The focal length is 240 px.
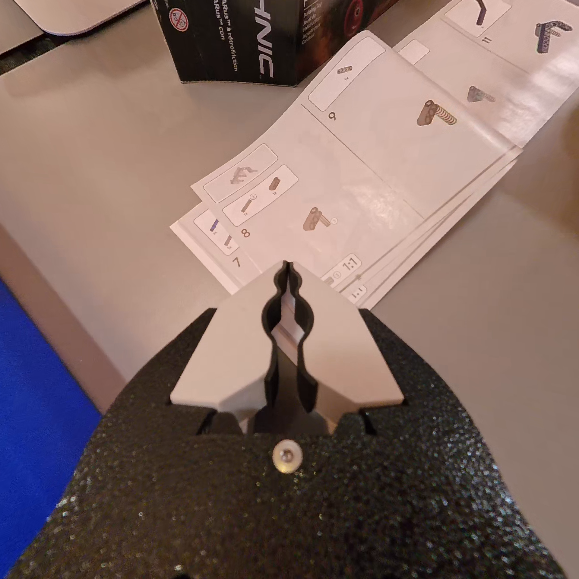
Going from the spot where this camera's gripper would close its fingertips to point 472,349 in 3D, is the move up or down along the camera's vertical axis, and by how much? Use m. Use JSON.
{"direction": "down", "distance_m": 0.050}

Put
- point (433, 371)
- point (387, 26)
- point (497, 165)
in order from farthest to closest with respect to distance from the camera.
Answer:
point (387, 26)
point (497, 165)
point (433, 371)

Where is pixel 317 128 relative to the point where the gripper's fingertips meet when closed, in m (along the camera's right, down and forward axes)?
(0.019, -0.096, 0.013)

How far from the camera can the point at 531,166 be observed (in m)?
0.173

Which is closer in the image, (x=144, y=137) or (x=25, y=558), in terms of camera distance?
(x=25, y=558)

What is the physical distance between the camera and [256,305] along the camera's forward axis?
3.88 inches

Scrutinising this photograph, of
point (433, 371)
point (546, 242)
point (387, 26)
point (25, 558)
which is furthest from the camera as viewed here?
point (387, 26)

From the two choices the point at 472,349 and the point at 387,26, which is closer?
the point at 472,349

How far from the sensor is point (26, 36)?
0.657 feet

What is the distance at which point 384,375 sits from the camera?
0.071m

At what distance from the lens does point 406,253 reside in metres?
0.150

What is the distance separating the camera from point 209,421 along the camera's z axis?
60 millimetres

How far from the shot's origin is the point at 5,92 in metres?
0.186

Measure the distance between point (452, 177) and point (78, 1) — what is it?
33.5cm

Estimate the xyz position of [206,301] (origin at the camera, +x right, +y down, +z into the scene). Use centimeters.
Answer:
(-5.1, 0.7, 14.8)

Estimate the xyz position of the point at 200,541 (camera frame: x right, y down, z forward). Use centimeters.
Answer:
(-1.4, 4.1, 4.0)

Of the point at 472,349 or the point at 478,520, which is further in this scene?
the point at 472,349

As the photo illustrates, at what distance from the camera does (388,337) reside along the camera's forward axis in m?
0.084

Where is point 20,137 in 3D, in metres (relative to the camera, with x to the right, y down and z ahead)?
(-0.195, -0.110, 0.176)

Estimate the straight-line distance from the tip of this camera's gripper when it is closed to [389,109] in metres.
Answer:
0.117

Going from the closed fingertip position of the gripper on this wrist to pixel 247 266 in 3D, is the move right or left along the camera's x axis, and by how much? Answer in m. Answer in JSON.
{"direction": "left", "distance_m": 0.026}

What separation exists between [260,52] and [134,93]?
10.1 centimetres

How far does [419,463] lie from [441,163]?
0.528ft

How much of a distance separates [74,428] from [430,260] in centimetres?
21.3

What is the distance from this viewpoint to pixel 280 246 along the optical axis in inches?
6.15

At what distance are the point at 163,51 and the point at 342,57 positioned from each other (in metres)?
0.150

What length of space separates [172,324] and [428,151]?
18.7cm
